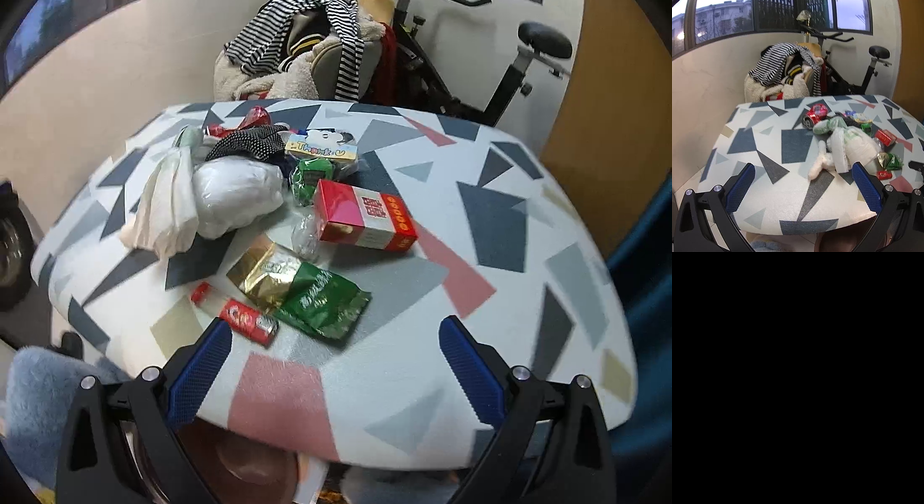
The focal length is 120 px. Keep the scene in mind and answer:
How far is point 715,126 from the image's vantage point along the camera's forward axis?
0.90 meters

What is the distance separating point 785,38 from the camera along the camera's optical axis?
111.0 cm

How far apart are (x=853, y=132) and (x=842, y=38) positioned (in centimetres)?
137.4

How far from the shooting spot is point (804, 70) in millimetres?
734

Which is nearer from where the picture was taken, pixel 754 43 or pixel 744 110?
pixel 744 110

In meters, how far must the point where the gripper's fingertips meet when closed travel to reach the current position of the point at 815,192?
0.15

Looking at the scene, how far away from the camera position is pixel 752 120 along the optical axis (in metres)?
0.48

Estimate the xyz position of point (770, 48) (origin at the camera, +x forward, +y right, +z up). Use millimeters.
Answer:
(823, -233, 646)

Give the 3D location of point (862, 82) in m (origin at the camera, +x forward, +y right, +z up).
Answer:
(1.181, 0.740, 0.511)

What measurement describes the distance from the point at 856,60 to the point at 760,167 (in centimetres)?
139.8

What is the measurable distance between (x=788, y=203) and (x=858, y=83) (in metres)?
1.41

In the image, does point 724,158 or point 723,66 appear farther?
point 723,66

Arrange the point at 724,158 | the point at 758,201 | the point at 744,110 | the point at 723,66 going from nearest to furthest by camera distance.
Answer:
the point at 758,201 < the point at 724,158 < the point at 744,110 < the point at 723,66

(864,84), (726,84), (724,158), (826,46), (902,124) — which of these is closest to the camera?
(724,158)

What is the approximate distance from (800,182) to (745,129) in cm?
30.5

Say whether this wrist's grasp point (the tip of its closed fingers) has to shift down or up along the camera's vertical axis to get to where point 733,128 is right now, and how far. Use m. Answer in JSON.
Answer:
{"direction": "up", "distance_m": 0.028}

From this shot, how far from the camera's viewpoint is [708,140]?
0.88 meters

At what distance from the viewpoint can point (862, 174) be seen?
8.6 centimetres

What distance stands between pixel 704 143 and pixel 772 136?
2.985 feet

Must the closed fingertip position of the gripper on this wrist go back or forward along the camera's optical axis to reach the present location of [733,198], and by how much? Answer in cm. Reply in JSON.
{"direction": "back", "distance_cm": 6.2}

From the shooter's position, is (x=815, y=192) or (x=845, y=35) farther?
(x=845, y=35)

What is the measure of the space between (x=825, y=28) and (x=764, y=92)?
1.29 meters

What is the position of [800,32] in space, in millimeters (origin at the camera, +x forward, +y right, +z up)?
(1259, 21, 1265)

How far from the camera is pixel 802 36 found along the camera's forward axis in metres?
1.28

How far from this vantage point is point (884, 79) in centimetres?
97.7

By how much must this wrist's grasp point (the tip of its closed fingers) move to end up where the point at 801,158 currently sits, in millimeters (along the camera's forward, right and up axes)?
(185, 4, -51)

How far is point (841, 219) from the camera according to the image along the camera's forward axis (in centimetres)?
17.5
